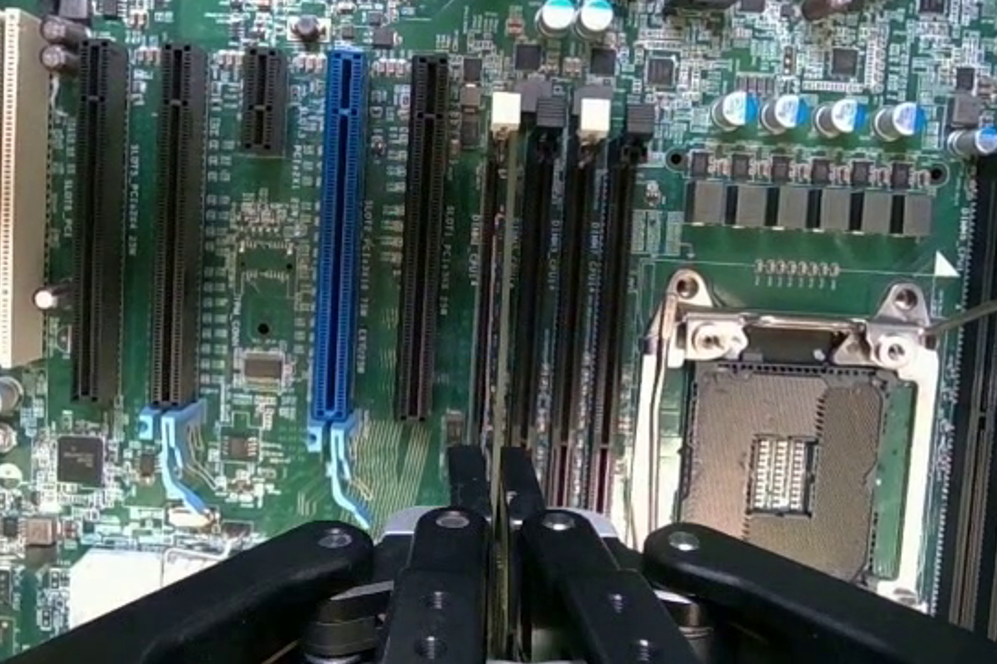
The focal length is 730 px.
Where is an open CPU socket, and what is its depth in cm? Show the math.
Position in the image: (786, 447)
Endpoints: (633, 420), (930, 445)
Size in pixels = sqrt((930 - 633)^2 + (445 - 420)^2) = 298 px
Physical size: about 7.8 cm
Depth = focal length * physical size / size in pixels = 730 * 7.8 / 298 = 19.1 cm
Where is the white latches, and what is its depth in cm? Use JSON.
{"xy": [508, 103], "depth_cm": 16.5}
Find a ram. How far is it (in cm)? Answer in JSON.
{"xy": [493, 298], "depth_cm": 18.4}
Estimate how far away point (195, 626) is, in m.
0.083
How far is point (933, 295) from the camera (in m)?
0.183
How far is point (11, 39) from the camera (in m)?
0.168
